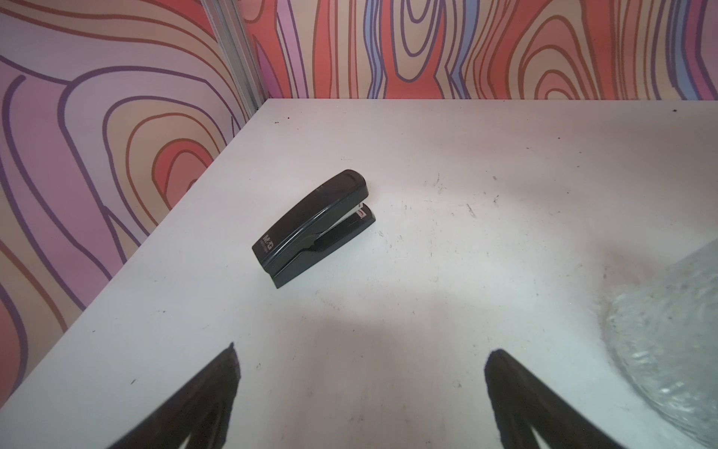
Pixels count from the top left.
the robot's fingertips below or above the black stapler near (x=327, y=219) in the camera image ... Below.
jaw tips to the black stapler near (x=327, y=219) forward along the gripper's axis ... 11 cm.
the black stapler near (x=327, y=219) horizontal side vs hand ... Left.
